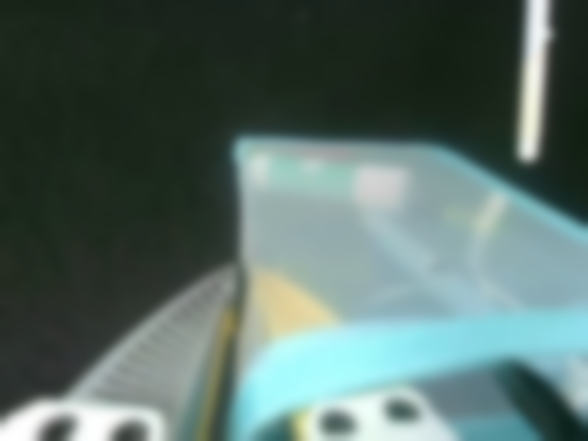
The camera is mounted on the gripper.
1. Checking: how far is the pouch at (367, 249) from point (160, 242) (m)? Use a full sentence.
The estimated distance from point (160, 242) to the pouch at (367, 249) is 0.141 m.
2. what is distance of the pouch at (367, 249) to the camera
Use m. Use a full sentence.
The distance between the camera and the pouch at (367, 249) comes out to 0.193 m.
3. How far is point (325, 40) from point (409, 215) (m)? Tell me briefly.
Straight-line distance, point (325, 40) to point (409, 215): 0.119 m.
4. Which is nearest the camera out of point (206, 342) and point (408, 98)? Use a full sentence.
Checking point (206, 342) against point (408, 98), the one with less depth is point (206, 342).
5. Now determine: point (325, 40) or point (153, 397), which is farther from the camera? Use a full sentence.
When point (325, 40) and point (153, 397) are compared by camera distance, the farther is point (325, 40).
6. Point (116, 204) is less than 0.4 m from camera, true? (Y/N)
Y
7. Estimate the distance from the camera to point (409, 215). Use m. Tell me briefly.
Looking through the camera, point (409, 215) is about 0.213 m away.
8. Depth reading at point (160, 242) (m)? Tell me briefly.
The photo places point (160, 242) at a depth of 0.270 m.
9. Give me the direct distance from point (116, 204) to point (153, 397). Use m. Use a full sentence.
In the real scene, point (116, 204) and point (153, 397) are separated by 0.206 m, point to point.
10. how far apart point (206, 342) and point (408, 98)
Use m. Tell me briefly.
The Euclidean distance from point (206, 342) to point (408, 98) measures 0.213 m.
